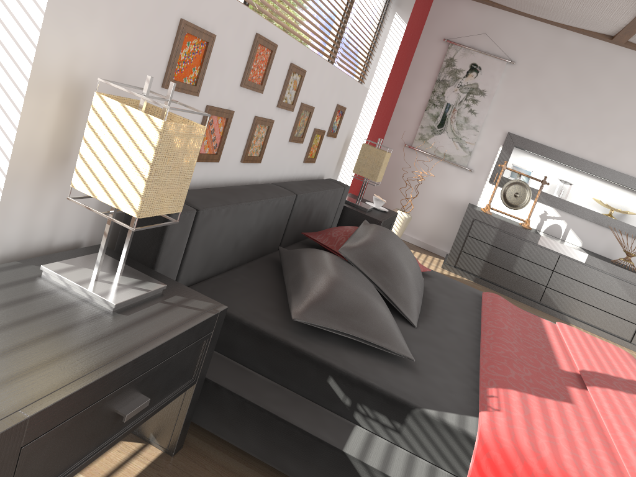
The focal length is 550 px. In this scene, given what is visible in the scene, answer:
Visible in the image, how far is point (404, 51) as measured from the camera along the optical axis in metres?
4.92

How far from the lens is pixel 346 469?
56.2 inches

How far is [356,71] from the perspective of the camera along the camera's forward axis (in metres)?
4.38

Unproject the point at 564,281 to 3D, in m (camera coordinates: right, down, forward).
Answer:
(2.12, 0.37, 4.75)

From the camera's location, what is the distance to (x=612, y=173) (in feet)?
16.5

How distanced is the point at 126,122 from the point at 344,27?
9.86 ft

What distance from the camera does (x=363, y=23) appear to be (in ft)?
14.1

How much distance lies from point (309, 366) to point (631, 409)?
1.26 meters

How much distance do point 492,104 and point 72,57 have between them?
4708 millimetres

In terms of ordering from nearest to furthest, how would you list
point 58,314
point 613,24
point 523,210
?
point 58,314 → point 613,24 → point 523,210

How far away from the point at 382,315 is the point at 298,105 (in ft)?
4.08

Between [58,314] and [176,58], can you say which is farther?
[176,58]

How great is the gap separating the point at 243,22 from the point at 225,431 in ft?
4.26

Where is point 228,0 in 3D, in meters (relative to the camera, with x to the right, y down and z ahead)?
(-0.28, -0.74, 1.71)

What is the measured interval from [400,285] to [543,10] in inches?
132

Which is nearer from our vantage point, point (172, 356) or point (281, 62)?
point (172, 356)

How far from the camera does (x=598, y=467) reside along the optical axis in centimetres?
152

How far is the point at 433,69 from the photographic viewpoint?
538 centimetres

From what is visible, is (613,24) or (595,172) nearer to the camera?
(613,24)

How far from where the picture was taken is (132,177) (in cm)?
113

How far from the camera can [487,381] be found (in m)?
1.83

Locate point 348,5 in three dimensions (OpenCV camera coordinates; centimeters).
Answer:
(21, -157, 373)

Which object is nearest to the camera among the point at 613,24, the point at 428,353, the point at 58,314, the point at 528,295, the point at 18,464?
the point at 18,464
